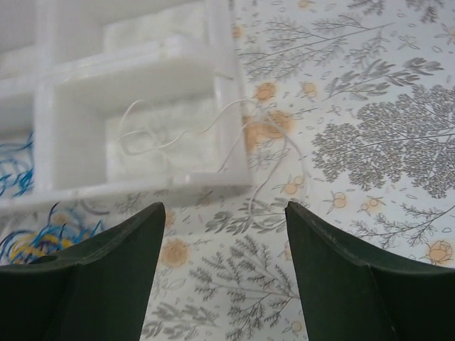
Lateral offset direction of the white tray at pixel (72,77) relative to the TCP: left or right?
left
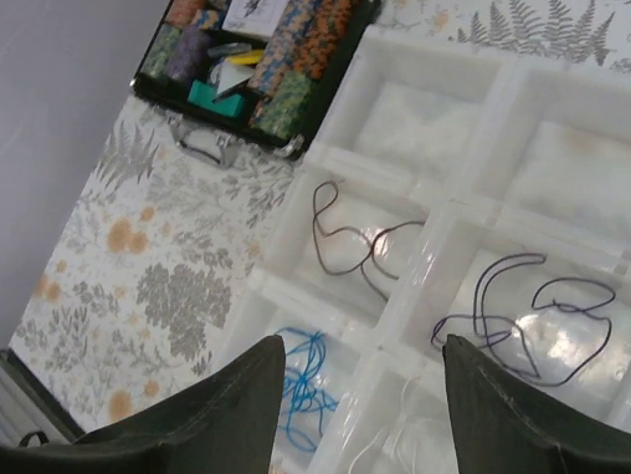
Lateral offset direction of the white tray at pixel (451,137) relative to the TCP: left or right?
right
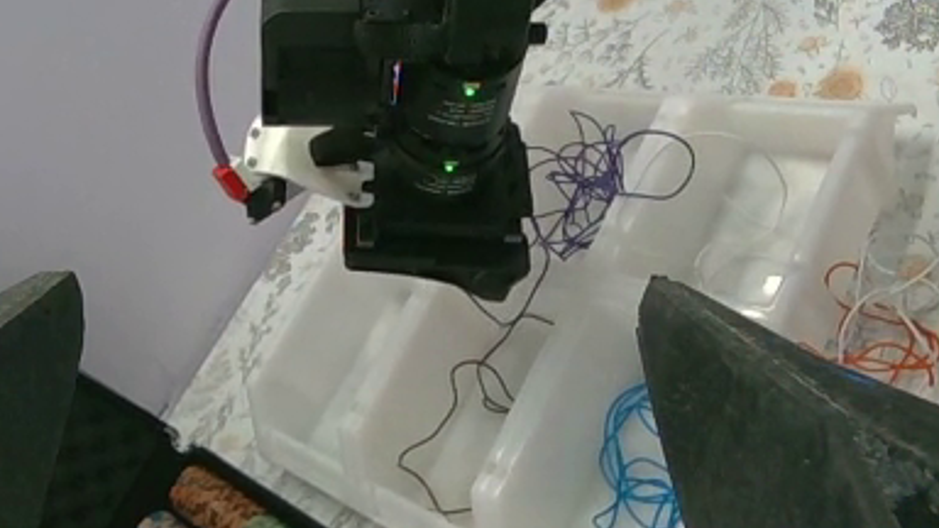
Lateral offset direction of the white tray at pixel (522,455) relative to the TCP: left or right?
right
